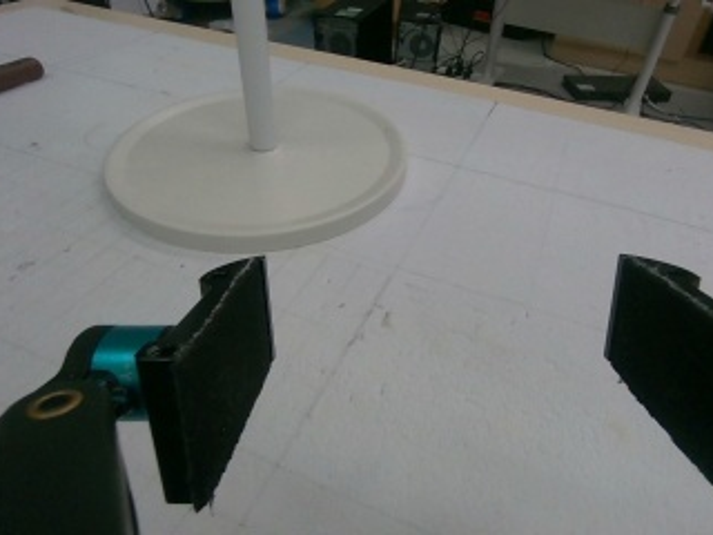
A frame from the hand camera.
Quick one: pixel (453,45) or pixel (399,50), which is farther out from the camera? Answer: Pixel (453,45).
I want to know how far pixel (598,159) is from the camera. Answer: 37.3 cm.
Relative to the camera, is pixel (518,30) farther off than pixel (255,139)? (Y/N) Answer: Y.
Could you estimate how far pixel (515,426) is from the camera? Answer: 20.2 cm.
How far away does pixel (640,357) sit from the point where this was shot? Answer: 9.1 cm.
